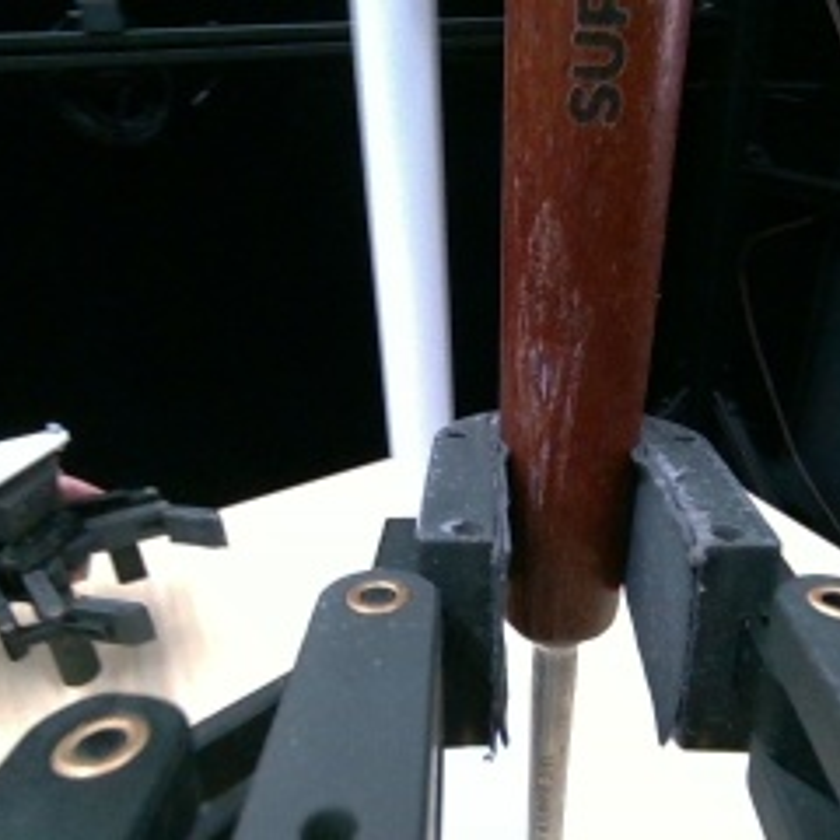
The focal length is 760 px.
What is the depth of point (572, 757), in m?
0.406
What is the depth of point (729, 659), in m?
0.075
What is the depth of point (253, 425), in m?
1.134
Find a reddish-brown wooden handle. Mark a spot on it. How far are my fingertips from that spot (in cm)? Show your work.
Where the fingertips would meet: at (548, 478), depth ~ 11.2 cm
Reddish-brown wooden handle: at (596, 50), depth ~ 7.1 cm
Ahead = object depth - fingertip depth = 7.1 - 11.2 = -4.1 cm
Right of the fingertips ~ 0.1 cm
Down from the fingertips ~ -4.3 cm
Straight-line distance = sqrt(ahead**2 + right**2 + down**2) = sqrt((-4.1)**2 + 0.1**2 + (-4.3)**2) = 5.9 cm
